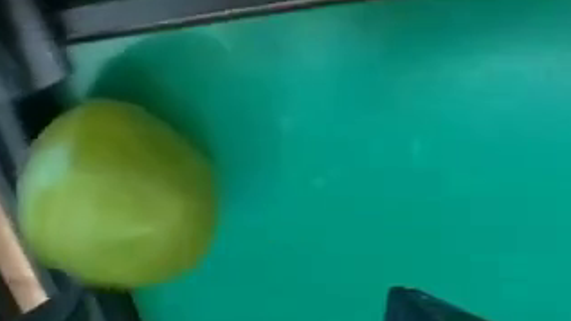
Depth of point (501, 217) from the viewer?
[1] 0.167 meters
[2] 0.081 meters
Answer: 1
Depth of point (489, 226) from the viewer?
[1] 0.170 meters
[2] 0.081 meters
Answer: 1
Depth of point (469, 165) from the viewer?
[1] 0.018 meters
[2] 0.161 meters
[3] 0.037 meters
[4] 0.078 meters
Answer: 2
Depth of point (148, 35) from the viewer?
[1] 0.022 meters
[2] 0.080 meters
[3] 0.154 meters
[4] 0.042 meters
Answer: 3
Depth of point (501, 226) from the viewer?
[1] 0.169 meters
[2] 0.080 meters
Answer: 1
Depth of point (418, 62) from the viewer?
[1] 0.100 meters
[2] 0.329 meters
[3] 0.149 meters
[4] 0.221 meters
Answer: 3
